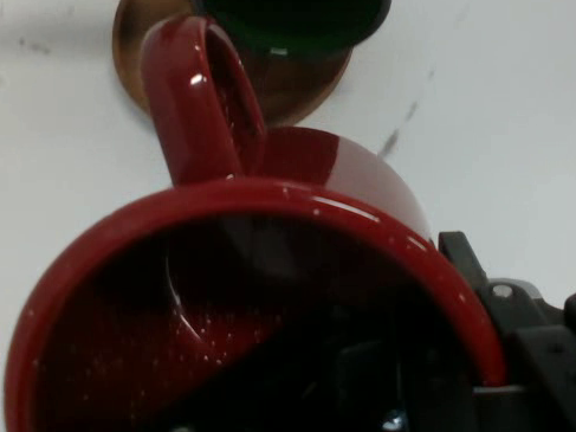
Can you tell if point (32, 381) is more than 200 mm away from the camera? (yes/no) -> no
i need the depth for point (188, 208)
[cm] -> 13 cm from the camera.
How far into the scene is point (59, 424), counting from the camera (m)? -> Point (59, 424) sits about 0.15 m away.
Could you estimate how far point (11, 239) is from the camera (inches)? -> Roughly 16 in from the viewpoint.
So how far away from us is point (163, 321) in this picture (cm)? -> Its depth is about 19 cm.
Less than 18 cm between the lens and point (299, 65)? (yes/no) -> no
